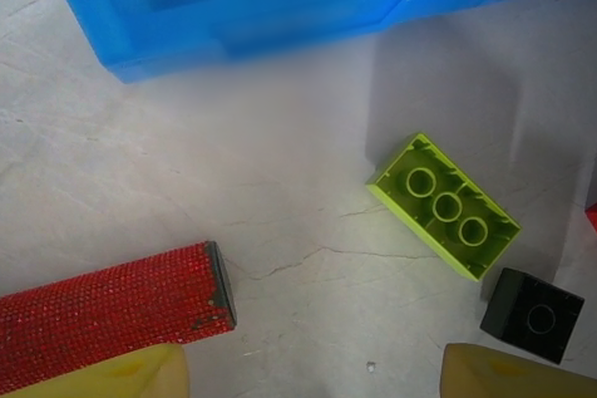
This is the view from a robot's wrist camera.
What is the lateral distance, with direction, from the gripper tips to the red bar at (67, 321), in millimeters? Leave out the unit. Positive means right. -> -91
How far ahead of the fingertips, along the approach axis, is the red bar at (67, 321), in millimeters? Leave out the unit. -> 74
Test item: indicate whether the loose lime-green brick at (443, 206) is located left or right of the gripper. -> right
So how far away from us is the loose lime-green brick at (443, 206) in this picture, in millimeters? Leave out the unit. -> 220
